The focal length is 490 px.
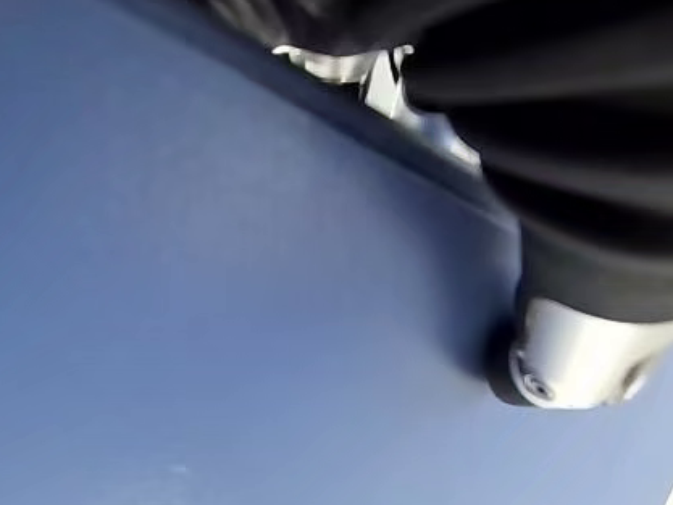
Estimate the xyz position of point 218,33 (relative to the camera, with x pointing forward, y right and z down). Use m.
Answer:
(0.067, -0.016, -0.028)

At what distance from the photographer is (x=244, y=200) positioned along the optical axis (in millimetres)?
71

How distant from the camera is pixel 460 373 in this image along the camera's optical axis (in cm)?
10.0

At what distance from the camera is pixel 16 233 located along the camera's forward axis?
5.7 cm

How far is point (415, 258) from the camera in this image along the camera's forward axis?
3.52 inches

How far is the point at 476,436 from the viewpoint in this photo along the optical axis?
0.107m

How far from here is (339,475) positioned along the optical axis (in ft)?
0.288

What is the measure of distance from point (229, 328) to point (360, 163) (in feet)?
0.109

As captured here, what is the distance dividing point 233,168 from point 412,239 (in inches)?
1.37

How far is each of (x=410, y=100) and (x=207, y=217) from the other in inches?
1.36

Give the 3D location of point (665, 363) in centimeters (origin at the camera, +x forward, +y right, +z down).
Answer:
(14.7, 9.5, 3.3)

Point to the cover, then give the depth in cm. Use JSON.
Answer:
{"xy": [97, 320], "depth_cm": 6.3}

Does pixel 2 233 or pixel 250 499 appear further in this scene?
pixel 250 499

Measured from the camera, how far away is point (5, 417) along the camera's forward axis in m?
0.060

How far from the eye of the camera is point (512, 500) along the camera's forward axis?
0.121 meters

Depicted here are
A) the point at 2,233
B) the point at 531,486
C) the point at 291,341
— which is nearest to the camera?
the point at 2,233

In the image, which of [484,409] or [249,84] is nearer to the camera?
[249,84]

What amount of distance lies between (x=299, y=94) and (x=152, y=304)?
37 mm
